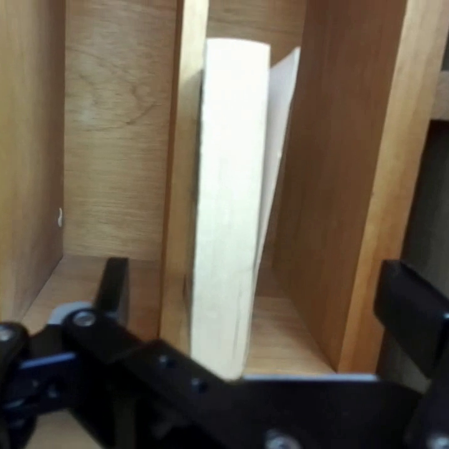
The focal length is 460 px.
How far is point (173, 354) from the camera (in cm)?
9.4
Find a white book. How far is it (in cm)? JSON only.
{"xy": [230, 206], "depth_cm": 15.7}
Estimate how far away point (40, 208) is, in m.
0.266
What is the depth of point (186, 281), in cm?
20.1
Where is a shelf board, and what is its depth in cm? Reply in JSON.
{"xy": [189, 112], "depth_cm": 18.6}
